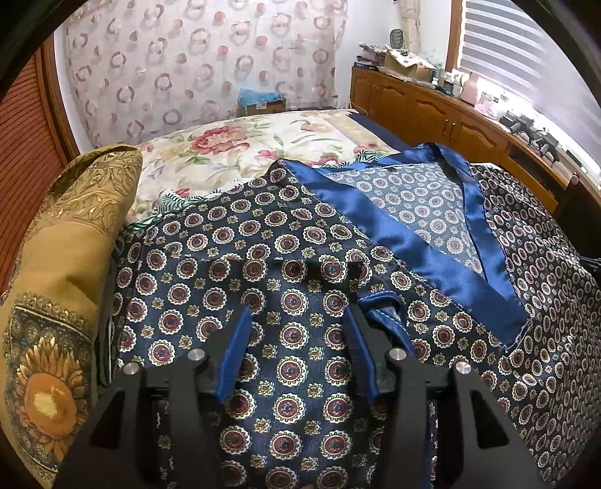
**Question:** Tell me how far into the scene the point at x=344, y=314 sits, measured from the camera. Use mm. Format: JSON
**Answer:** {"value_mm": 109}

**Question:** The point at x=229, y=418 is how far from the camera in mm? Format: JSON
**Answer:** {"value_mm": 83}

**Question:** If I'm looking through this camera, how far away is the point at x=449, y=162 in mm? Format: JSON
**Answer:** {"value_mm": 218}

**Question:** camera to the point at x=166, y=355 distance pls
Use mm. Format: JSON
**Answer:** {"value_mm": 96}

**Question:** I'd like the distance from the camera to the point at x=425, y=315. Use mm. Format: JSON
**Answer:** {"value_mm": 117}

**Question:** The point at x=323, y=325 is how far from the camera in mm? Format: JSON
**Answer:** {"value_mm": 114}

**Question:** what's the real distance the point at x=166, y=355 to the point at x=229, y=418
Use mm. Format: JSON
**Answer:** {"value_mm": 45}

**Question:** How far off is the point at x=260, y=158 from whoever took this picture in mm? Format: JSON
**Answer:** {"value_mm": 754}

